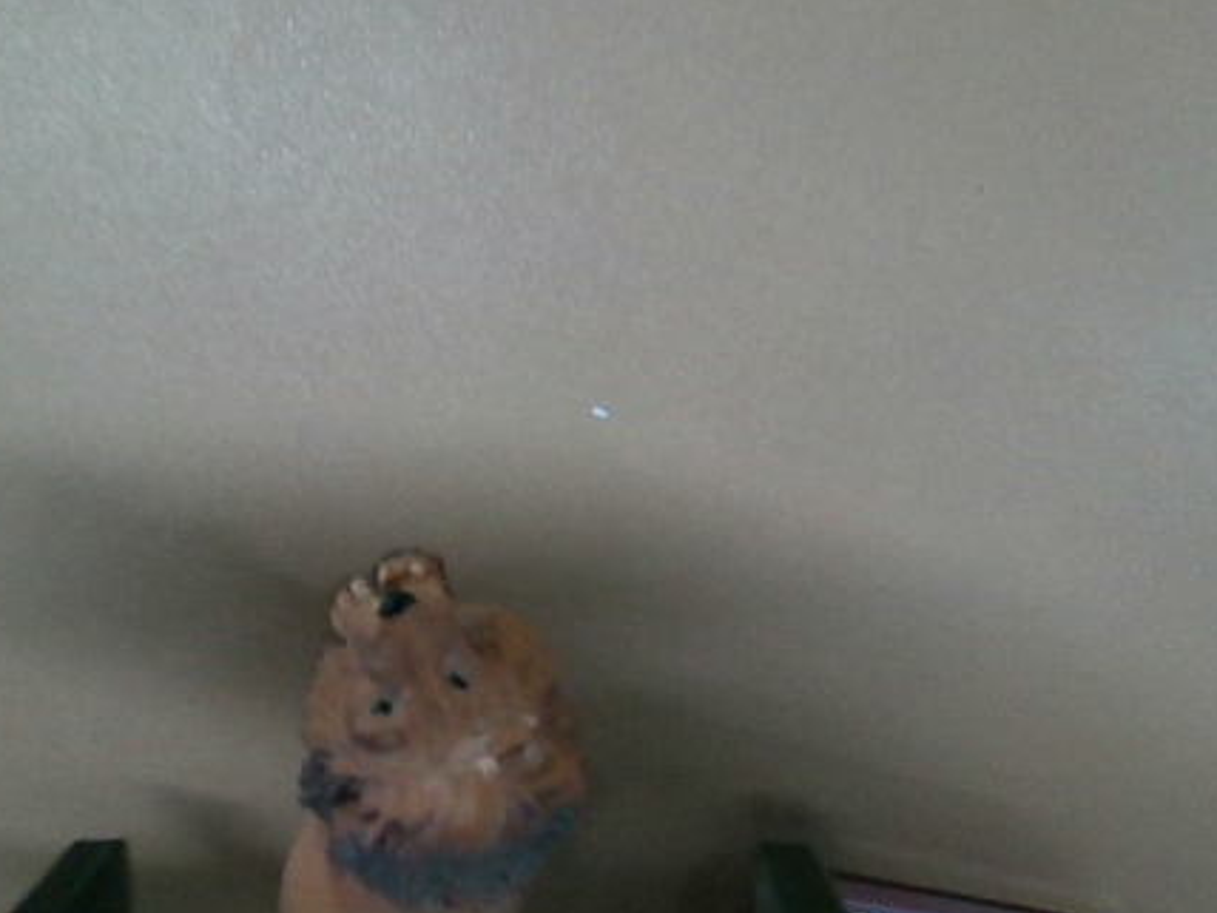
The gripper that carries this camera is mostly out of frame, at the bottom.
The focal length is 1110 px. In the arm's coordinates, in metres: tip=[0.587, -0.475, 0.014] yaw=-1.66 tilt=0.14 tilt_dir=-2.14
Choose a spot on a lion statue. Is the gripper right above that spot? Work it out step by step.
Lion statue: pixel (422, 814)
Going straight down, the gripper lands at: (446, 872)
Gap right in the image ≈ -0.003 m
Gap up in the image ≈ 0.026 m
Image right, in the arm's axes = (cos(yaw), sin(yaw)) = (cos(-1.66), sin(-1.66)) = (-0.089, -0.996)
Image up, in the arm's axes = (-sin(yaw), cos(yaw)) = (0.996, -0.089)
Move = gap right × image right + gap up × image up = -0.003 × (-0.089, -0.996) + 0.026 × (0.996, -0.089) = (0.026, 0.001) m
Goal = tip + move = (0.587, -0.475) + (0.026, 0.001) = (0.613, -0.474) m
Distance to move = √(0.026² + 0.001²) = 0.026 m
Lined up (within 0.02 m)? 0.026 ≥ 0.02, so no
